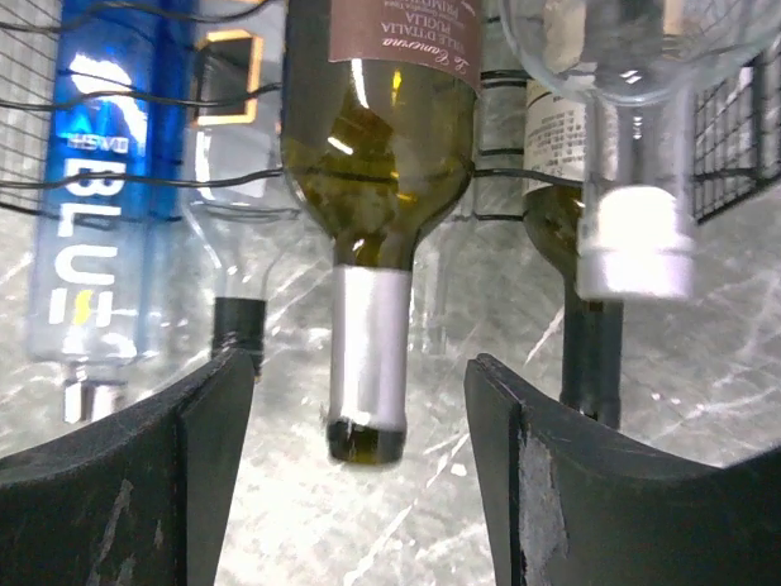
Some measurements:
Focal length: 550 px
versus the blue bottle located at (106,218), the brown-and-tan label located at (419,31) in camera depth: closer
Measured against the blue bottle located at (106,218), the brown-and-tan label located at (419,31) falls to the right in the image.
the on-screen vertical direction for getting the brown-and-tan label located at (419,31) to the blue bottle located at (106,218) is down
